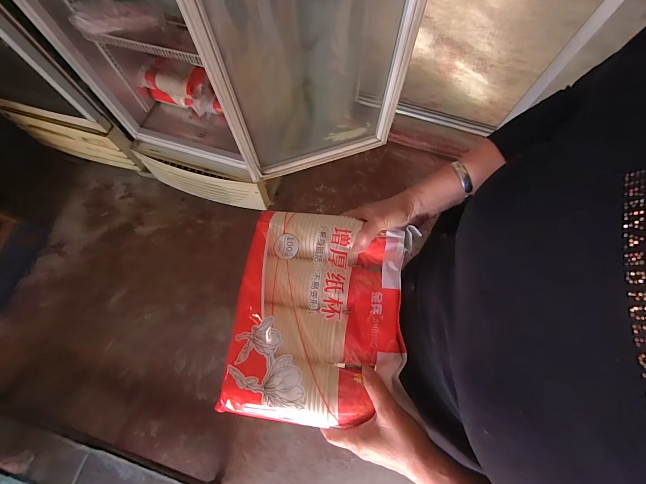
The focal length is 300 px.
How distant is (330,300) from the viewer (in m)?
0.390

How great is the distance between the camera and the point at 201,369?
46.26 inches

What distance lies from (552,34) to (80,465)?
105.60 inches

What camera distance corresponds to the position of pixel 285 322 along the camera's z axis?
437 mm

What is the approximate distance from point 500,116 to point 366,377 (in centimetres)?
163.0

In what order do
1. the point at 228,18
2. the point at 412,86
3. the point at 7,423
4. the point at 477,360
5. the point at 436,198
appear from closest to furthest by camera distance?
the point at 477,360 → the point at 436,198 → the point at 228,18 → the point at 7,423 → the point at 412,86

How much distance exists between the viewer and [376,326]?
0.382 metres

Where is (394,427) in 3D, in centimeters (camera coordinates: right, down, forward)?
(7.4, 19.2, 31.4)

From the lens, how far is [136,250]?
134.2 centimetres

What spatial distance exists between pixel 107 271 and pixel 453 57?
2.031m

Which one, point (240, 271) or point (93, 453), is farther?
point (240, 271)

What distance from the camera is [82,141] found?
4.006 feet

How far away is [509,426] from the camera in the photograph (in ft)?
0.600

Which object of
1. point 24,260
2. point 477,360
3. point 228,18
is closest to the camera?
point 477,360

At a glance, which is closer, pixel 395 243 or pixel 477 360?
pixel 477 360

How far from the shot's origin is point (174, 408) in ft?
3.850

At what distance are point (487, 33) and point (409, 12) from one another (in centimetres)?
129.5

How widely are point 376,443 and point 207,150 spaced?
1.091 meters

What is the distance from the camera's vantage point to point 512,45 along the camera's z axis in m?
1.610

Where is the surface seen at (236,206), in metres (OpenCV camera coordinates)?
(-0.392, -0.158, 1.366)

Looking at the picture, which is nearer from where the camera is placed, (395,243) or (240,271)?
(395,243)

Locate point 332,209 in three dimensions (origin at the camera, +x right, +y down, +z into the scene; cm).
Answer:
(4.7, -15.4, 144.3)

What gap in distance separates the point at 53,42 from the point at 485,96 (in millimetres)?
1770
